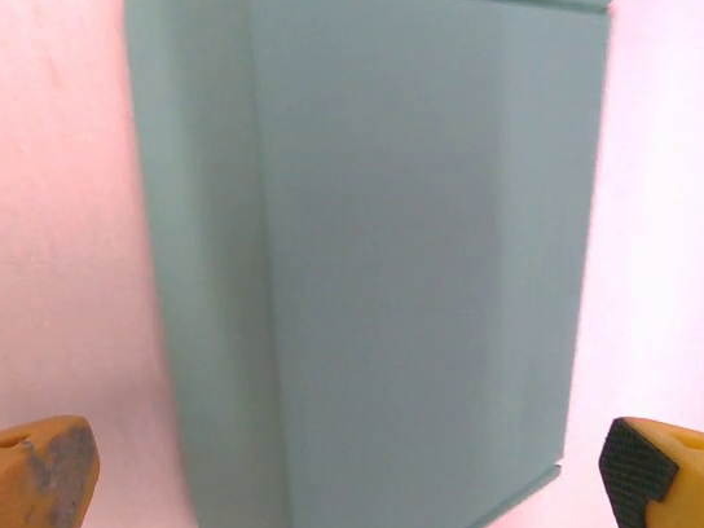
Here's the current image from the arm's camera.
Along the camera's viewing axis, the spot at <115, 363> is 4.8 inches out.
The vector from the spot at <641, 146> to the spot at <21, 297> has a length of 9.5 inches.
The distance between the camera and the spot at <686, 229> comes out to 10.6 inches.
The depth of the spot at <21, 297> is 4.2 inches.
Taking depth into account, the spot at <115, 363> and the spot at <145, 220> are 1.4 inches apart.
